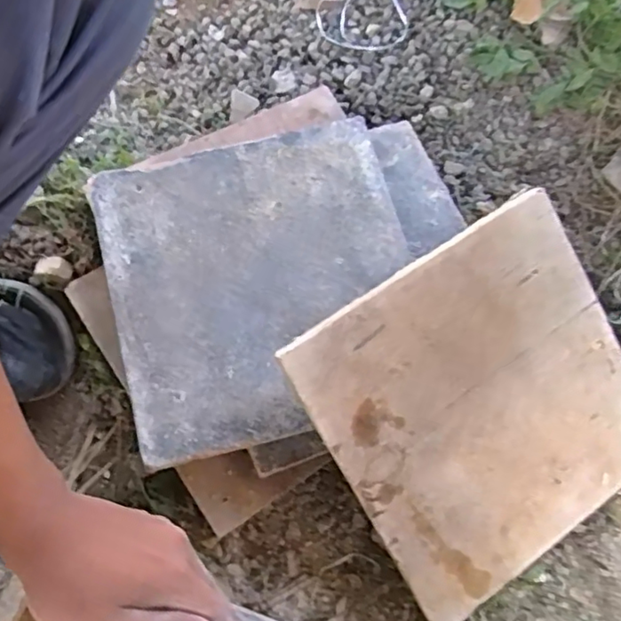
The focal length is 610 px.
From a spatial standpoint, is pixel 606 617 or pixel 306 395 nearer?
pixel 306 395

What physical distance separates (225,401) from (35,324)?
0.642ft

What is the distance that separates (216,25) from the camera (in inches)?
24.88

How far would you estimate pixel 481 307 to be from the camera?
18.63 inches

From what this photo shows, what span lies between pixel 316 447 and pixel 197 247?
0.185m

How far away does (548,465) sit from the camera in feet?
1.654

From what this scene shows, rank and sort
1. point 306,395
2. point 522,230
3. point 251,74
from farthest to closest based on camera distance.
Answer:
point 251,74
point 522,230
point 306,395

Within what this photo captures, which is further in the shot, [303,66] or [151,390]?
[303,66]

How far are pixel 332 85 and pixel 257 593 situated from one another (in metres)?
0.472

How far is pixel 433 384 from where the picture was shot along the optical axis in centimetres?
46.5

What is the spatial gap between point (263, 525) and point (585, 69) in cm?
53.1

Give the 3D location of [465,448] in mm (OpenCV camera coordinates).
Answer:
(113, 102, 478)

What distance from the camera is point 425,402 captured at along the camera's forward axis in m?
0.464

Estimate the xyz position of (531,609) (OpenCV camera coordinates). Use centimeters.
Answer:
(16.9, 23.2, 51.1)

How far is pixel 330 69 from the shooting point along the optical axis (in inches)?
24.46

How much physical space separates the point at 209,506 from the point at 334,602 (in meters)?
0.124

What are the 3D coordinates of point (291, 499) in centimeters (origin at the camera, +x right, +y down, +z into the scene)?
(-1.7, 15.5, 51.2)

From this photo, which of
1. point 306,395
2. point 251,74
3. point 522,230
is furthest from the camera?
point 251,74

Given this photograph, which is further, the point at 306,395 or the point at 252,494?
the point at 252,494

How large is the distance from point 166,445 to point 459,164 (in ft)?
1.263

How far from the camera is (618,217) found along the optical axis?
59.8 cm

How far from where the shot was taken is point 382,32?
638 mm

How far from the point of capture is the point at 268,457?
0.474 metres
